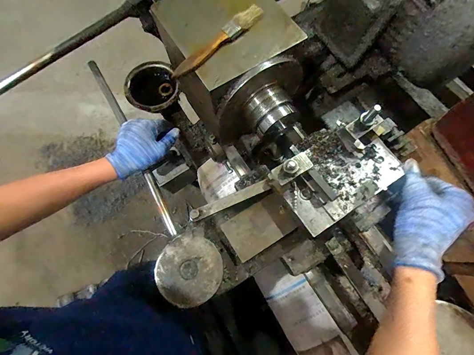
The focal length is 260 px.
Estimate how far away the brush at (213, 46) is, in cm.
35.0
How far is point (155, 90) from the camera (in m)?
0.615
